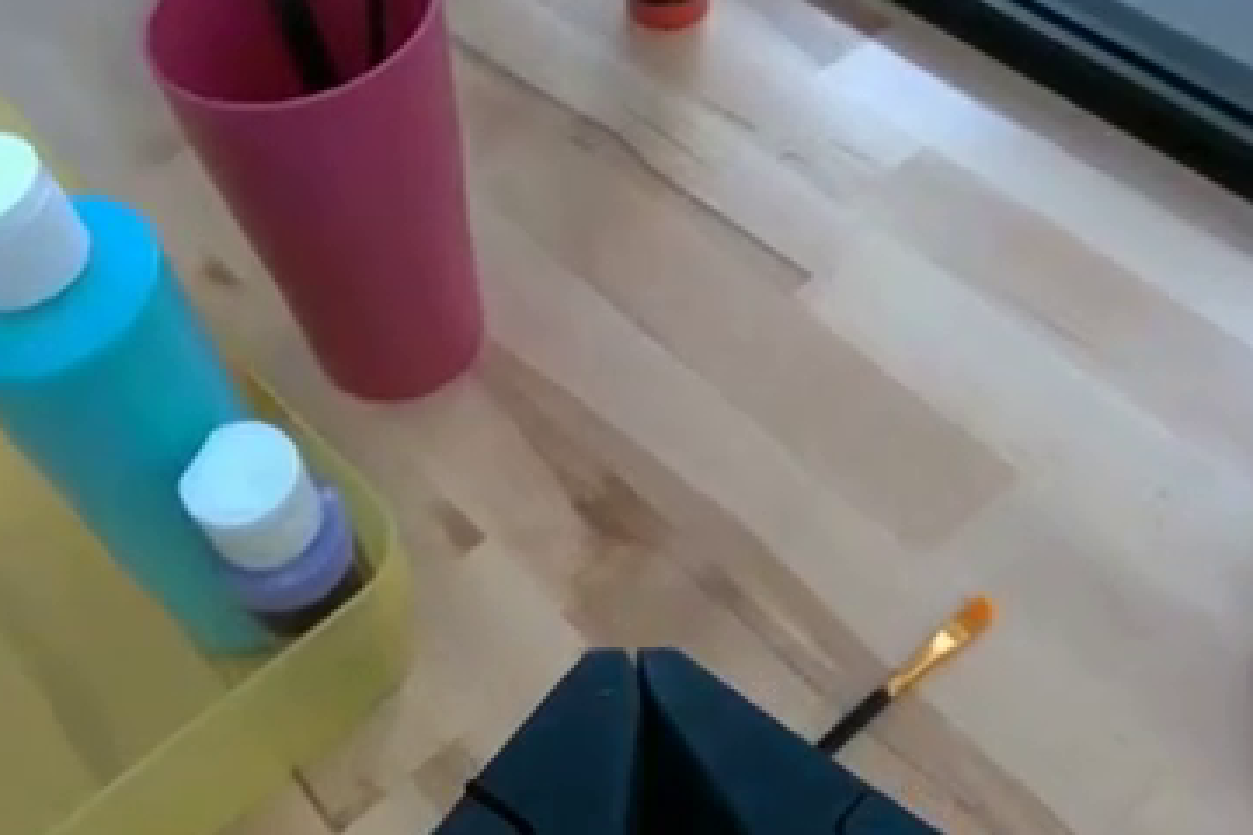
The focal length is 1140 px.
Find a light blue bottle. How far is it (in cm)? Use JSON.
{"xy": [60, 325], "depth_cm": 21.9}
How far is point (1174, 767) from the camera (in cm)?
28.9
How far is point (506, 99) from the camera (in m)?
0.444
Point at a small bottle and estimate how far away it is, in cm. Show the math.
Position in the image: (269, 520)
Opposite edges: (219, 554), (331, 491)
Size in pixels = √((331 - 219)² + (554 - 491)²) = 129 px
True size ≈ 2.8 cm
Depth = focal length · true size / size in pixels = 1140 · 2.8 / 129 = 24.7 cm
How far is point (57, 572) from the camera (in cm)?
35.6
